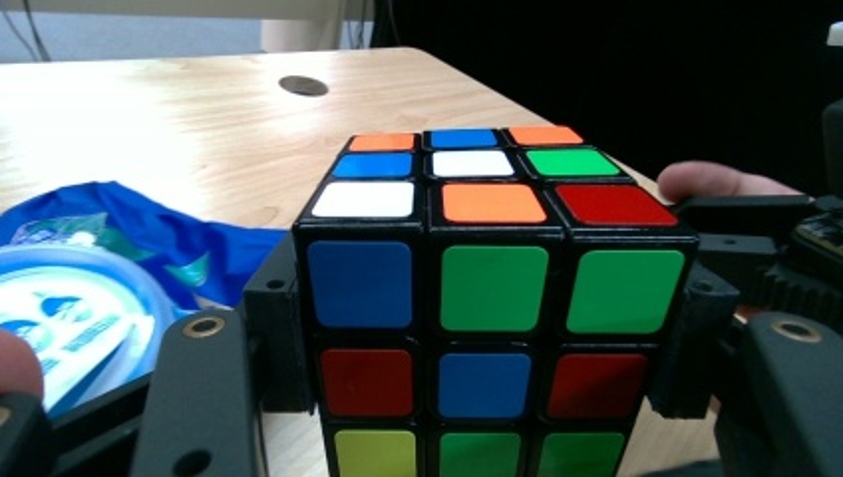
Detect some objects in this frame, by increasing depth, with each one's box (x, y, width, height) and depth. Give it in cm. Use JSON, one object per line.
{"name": "blue plastic container", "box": [0, 244, 179, 173], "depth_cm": 14.4}
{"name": "blue plastic bag", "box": [0, 181, 286, 129], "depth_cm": 20.4}

